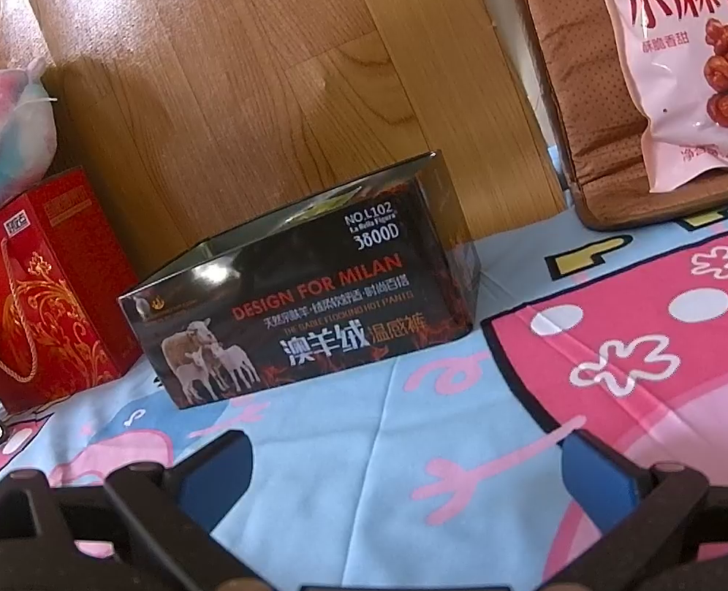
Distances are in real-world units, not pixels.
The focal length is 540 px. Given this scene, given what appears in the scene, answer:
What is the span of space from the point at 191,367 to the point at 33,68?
367 mm

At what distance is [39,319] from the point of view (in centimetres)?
45.5

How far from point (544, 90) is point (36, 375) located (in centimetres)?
54.9

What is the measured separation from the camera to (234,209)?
1.660ft

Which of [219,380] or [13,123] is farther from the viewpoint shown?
[13,123]

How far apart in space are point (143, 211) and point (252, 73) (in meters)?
0.186

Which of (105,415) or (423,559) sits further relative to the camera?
(105,415)

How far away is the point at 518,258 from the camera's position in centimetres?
34.2

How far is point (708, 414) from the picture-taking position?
147mm

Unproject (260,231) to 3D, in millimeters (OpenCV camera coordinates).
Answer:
(-79, -48, 404)

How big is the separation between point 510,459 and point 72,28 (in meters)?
0.550

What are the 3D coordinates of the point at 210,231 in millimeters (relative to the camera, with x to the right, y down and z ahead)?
(-154, -64, 523)

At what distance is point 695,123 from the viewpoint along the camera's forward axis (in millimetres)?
303

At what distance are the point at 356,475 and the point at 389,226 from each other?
11.6cm

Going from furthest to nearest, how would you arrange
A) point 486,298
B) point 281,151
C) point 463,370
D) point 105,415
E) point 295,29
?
point 281,151
point 295,29
point 105,415
point 486,298
point 463,370

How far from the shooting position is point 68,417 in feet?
1.318

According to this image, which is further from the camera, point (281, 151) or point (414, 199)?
point (281, 151)

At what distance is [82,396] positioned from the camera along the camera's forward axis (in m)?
0.440

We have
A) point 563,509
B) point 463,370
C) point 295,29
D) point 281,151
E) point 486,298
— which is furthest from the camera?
point 281,151

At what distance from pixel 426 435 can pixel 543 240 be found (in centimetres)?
19.8

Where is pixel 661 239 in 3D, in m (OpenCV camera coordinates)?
(0.168, -0.033, 0.274)

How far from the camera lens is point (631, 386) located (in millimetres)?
179

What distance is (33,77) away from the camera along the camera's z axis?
1.403ft
